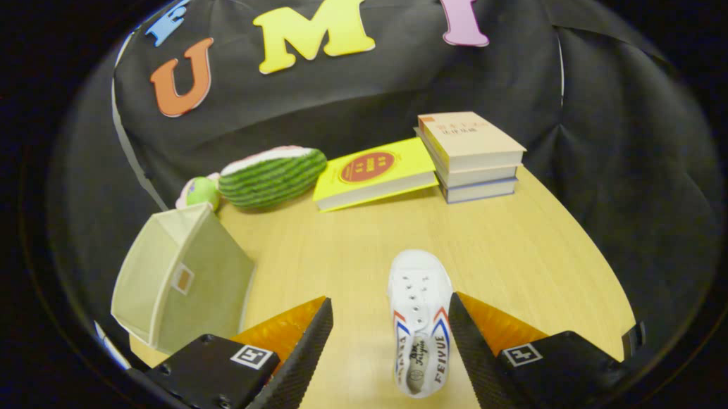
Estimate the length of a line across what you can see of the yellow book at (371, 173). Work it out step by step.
Actual span ~ 26.2 cm
Edge pixels: (315, 187), (431, 160)
Span in pixels = sqrt((431 - 315)**2 + (187 - 160)**2) = 119 px
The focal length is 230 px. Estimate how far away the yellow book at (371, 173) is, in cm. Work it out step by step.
Depth = focal length * actual span / span in pixels = 230 * 26.2 / 119 = 50.6 cm
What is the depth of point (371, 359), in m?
0.224
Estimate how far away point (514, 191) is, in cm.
47.5
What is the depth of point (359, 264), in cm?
35.5
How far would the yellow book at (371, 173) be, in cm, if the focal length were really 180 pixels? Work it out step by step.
Depth = focal length * actual span / span in pixels = 180 * 26.2 / 119 = 39.6 cm
